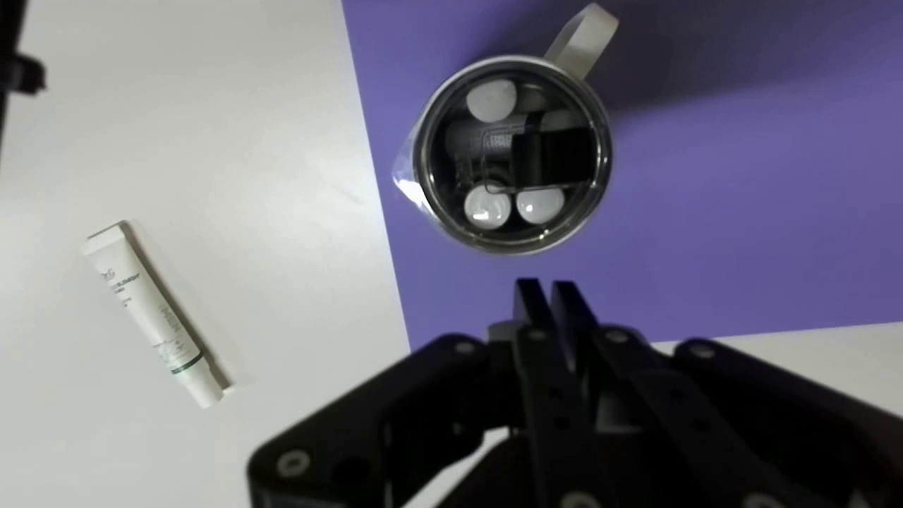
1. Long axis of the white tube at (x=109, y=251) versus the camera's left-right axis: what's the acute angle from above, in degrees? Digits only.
60
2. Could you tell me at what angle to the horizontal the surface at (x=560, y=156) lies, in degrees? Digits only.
8
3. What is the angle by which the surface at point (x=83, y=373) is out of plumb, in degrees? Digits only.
90
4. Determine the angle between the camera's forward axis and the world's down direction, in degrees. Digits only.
22
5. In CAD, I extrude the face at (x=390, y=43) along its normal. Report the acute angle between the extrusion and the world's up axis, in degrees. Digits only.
1
